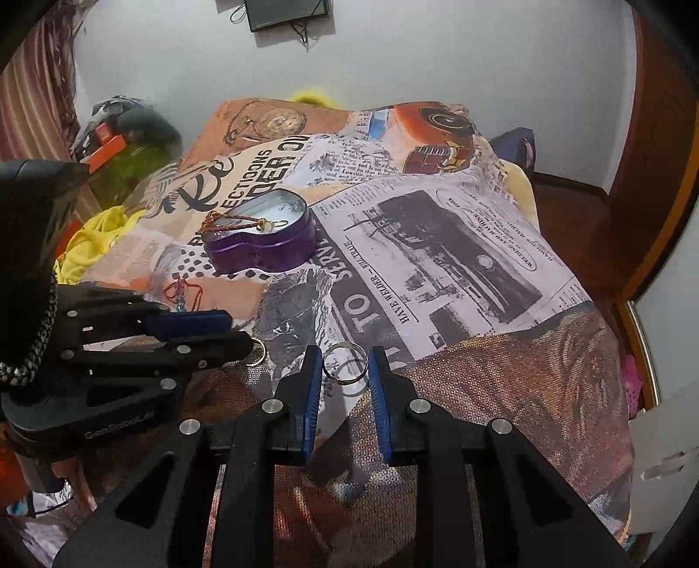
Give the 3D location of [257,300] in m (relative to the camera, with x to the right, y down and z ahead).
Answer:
(-0.061, 0.009, 0.192)

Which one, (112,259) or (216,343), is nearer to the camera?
(216,343)

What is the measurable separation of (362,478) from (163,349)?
0.365 ft

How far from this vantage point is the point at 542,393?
112 millimetres

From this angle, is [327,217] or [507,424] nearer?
[507,424]

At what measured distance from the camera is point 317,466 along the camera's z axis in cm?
10.6

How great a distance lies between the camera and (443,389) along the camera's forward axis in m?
0.123

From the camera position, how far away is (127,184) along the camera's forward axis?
102.6 cm

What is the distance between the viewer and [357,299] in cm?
17.3

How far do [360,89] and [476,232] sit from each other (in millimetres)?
1345

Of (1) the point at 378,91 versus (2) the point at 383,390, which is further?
(1) the point at 378,91

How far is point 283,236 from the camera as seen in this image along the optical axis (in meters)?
0.195

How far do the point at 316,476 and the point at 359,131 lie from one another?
0.670 meters

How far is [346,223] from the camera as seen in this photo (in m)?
0.247

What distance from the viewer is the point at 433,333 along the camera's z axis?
0.146 m

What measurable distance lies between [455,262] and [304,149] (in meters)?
0.305

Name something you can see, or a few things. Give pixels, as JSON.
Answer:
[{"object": "silver ring", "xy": [346, 363]}]

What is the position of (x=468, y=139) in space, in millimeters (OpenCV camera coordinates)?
(303, -352, 513)
